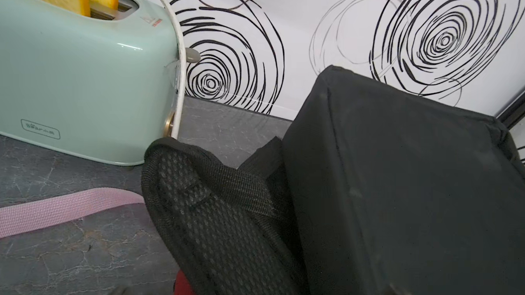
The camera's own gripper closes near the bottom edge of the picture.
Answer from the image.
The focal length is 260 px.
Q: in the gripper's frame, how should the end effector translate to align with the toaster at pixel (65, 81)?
7.3 inches to the left / 1.1 inches up.
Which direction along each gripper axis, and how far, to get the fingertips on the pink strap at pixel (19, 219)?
9.0 inches to the left / 3.2 inches down / 5.2 inches forward.
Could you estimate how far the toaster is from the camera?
10.0 inches.
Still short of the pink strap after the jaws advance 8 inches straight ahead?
No.
